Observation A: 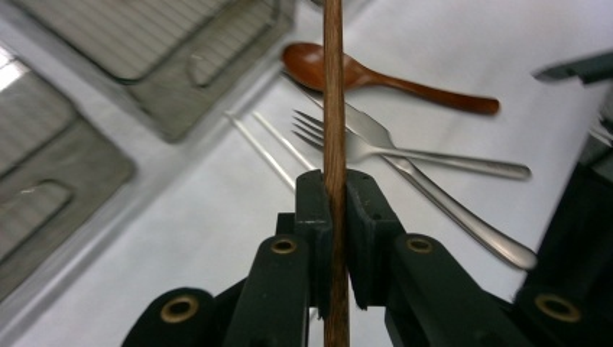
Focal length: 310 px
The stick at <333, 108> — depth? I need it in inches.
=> 4.4 inches or so.
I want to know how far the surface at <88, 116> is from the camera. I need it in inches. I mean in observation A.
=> Maybe 8.9 inches.
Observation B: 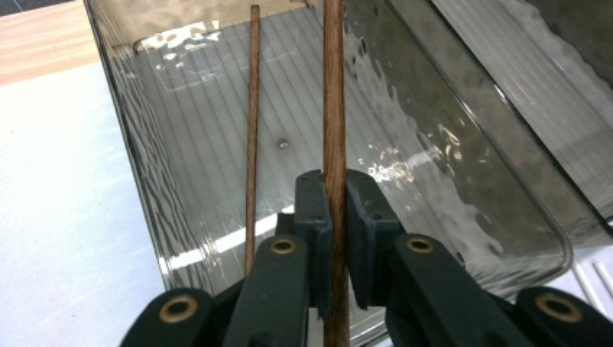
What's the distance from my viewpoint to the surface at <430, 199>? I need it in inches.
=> Depth: 8.3 inches.
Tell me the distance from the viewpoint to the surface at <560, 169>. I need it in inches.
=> 5.6 inches from the camera.
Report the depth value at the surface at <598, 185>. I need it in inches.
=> Roughly 9.0 inches.
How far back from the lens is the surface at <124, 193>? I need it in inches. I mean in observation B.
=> Looks like 7.9 inches.
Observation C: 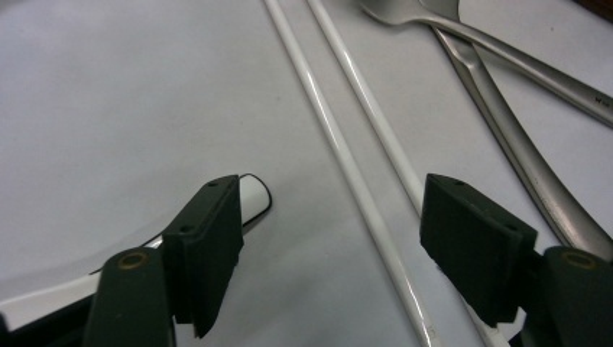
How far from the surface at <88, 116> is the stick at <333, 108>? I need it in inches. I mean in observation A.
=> It's about 8.0 inches.
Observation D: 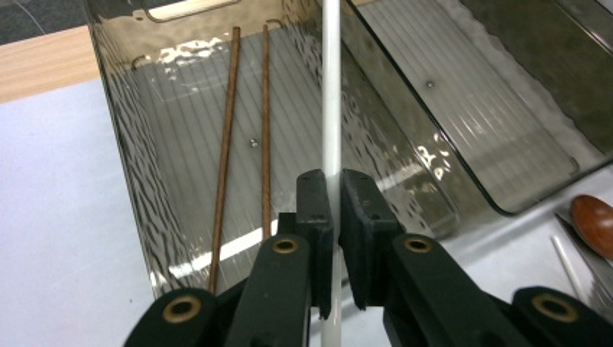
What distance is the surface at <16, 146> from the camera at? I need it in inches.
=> Maybe 9.9 inches.
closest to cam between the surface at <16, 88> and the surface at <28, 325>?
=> The surface at <28, 325> is the nearer one.
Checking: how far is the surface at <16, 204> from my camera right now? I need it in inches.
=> Its depth is about 9.2 inches.
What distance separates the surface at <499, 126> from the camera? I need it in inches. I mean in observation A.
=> 10.1 inches from the camera.
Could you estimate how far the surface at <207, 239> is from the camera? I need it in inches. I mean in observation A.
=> Looks like 8.1 inches.
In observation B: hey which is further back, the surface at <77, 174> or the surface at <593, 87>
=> Probably the surface at <593, 87>.
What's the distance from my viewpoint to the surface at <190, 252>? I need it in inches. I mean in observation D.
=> 8.8 inches from the camera.
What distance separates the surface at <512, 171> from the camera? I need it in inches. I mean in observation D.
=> 10.3 inches or so.
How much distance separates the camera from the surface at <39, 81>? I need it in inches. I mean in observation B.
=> That's 8.9 inches.
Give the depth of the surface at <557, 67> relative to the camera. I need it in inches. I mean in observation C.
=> Close to 6.0 inches.
